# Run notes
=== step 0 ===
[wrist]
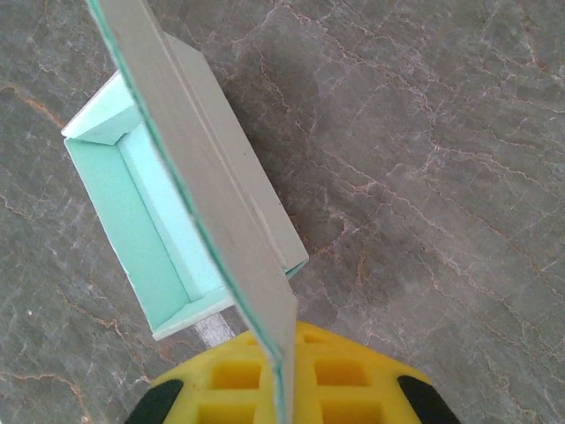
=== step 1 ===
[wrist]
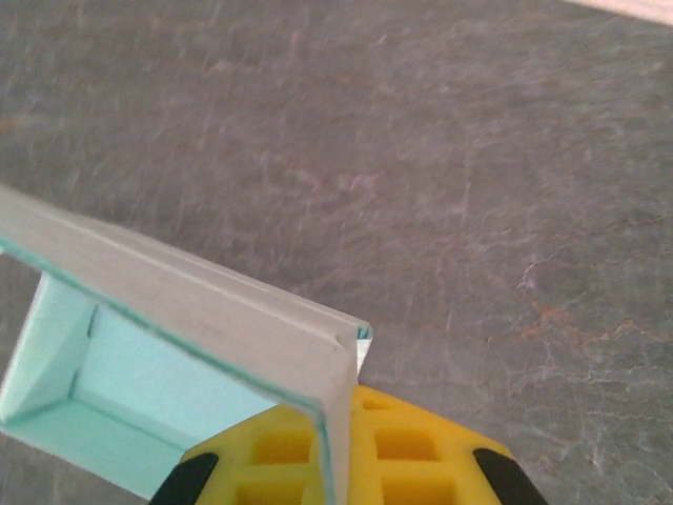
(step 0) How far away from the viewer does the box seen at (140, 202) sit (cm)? 25
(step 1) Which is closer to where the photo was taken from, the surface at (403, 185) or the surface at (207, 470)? surface at (207, 470)
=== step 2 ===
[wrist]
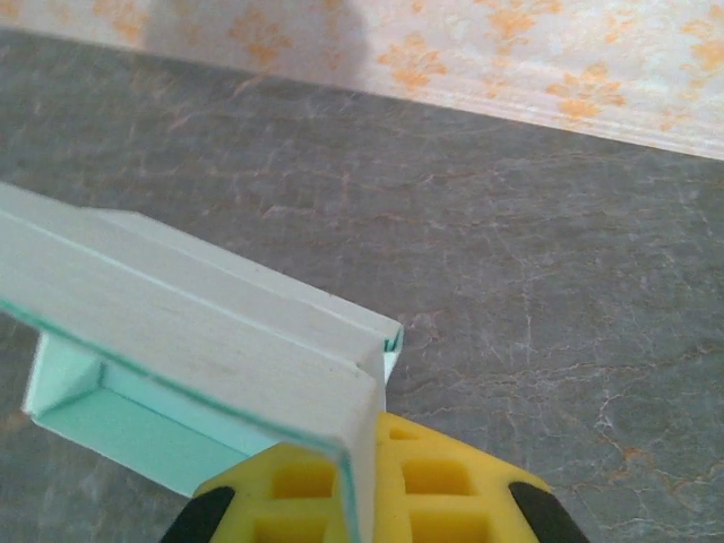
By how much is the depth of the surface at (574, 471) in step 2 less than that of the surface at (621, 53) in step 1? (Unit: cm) 7
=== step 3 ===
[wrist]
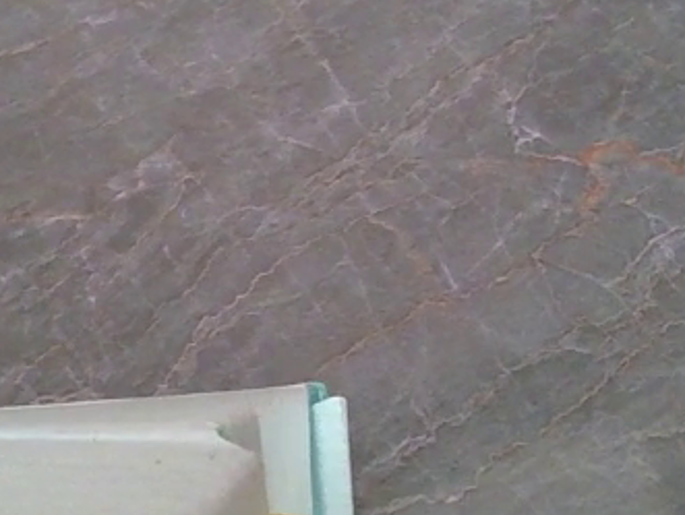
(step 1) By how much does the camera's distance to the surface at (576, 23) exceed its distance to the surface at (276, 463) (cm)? 25
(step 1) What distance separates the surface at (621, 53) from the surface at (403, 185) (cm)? 21
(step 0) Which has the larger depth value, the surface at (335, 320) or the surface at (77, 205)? surface at (77, 205)
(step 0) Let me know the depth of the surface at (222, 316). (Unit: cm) 25
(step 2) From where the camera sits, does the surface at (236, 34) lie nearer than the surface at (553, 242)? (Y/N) N
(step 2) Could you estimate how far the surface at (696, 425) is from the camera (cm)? 26
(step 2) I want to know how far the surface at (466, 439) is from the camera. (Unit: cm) 26
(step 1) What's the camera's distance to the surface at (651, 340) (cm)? 24
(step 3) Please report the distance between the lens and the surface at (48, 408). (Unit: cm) 23
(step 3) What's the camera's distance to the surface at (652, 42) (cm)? 28
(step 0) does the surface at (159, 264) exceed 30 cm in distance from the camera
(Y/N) N
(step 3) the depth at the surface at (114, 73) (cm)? 29
